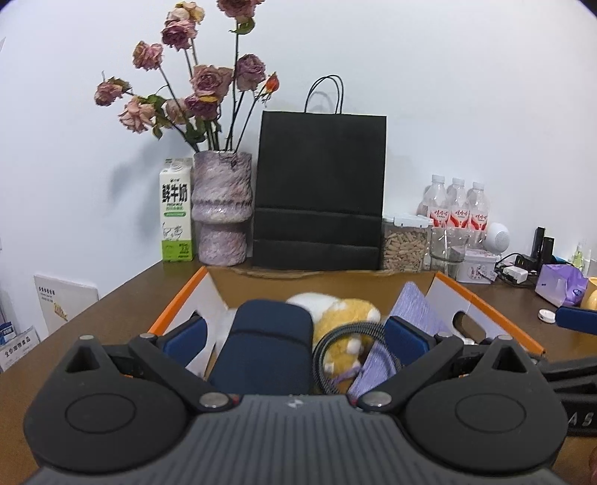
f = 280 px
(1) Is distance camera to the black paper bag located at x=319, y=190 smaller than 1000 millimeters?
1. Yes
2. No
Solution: 1
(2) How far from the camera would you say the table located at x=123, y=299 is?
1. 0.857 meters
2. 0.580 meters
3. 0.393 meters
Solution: 3
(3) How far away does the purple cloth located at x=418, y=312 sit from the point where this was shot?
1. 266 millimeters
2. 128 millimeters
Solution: 1
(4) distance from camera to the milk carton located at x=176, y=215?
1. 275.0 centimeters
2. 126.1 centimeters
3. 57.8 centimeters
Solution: 3
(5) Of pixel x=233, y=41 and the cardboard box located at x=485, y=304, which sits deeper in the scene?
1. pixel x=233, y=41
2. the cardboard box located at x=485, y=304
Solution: 1
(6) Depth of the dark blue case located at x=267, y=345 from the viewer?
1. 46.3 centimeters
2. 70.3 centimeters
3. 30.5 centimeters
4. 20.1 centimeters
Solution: 4
